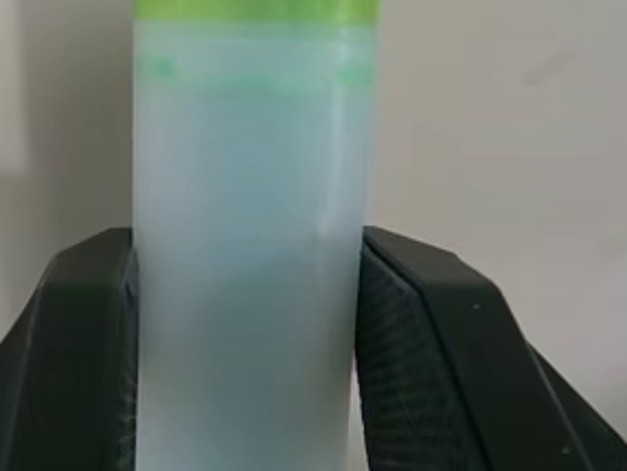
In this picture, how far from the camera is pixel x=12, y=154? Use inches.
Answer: about 5.0 in
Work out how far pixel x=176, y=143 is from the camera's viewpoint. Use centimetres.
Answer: about 8.9 cm
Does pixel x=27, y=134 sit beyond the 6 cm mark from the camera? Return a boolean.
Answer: true
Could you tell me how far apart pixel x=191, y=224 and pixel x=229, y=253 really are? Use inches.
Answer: about 0.2 in
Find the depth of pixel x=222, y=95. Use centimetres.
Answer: about 8.6 cm
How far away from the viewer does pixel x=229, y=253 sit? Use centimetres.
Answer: about 8.9 cm
